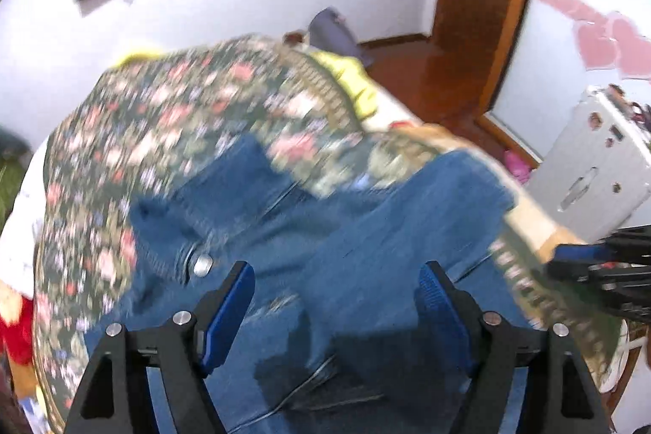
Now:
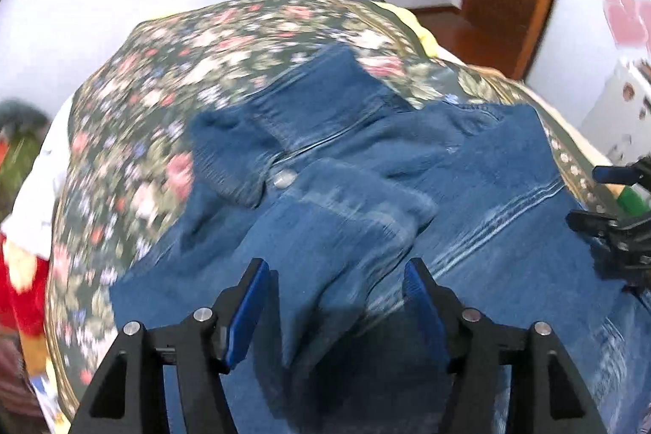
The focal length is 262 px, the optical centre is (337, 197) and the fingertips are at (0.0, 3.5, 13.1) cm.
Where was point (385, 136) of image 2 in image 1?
[283, 230]
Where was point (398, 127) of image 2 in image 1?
[295, 222]
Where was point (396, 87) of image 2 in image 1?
[304, 173]
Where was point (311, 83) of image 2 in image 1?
[222, 178]
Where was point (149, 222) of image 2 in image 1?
[111, 283]
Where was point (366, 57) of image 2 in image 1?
[283, 138]
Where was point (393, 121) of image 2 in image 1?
[291, 215]
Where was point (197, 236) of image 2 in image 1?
[144, 303]
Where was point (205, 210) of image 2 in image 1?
[147, 284]
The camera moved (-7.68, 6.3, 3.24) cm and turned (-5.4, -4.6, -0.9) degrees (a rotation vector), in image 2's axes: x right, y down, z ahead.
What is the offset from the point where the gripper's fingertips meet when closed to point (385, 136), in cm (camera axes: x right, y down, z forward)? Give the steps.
Match in image 1: (283, 230)
Lens distortion: small
With the camera's turn undone = (283, 230) rotated by (5.4, 4.6, 0.9) degrees = (305, 204)
Parallax in x = 305 - 385 = -80 px
Pixels from centre = 305 - 337 = -32 px
Depth = (focal length × move right - pixels from centre × move ahead) / parallax = (262 × (-7.68) - (-32) × 3.24) / (-80) = (-2012.16 - (-103.68)) / (-80) = -1908.48 / (-80) = 23.9 cm
Right of the camera ≈ 4.5 cm
Down from the camera ≈ -5.7 cm
Offset = (right, down, depth) - fingertips = (4.5, -5.7, 23.9) - (0.0, 3.5, 13.1) = (4.5, -9.2, 10.8) cm
Between the fingers? no
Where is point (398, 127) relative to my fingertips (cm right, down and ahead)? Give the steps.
Match in image 1: (295, 222)
Lens distortion: small
With the camera's turn undone = (295, 222) rotated by (5.4, 4.6, 0.9) degrees = (316, 197)
Parallax in x = 316 - 398 = -82 px
Pixels from centre = 316 - 337 = -21 px
Depth = (focal length × move right - pixels from centre × move ahead) / parallax = (262 × (-7.68) - (-21) × 3.24) / (-82) = (-2012.16 - (-68.04)) / (-82) = -1944.12 / (-82) = 23.7 cm
Right of the camera ≈ 5.8 cm
Down from the camera ≈ -6.6 cm
Offset = (right, down, depth) - fingertips = (5.8, -6.6, 23.7) - (0.0, 3.5, 13.1) = (5.8, -10.1, 10.6) cm
Between the fingers? no
